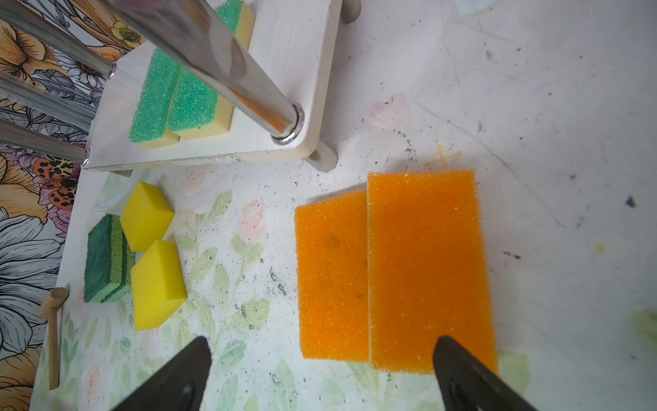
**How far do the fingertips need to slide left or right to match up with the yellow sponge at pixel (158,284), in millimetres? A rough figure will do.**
201mm to the left

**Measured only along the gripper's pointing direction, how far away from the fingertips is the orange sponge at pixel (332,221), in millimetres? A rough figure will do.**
105mm

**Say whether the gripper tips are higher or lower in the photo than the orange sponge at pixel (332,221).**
lower

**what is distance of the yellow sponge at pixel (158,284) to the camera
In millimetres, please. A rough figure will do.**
286mm

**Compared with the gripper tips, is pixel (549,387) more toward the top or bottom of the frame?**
bottom

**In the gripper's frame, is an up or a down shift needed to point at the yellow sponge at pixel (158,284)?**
down

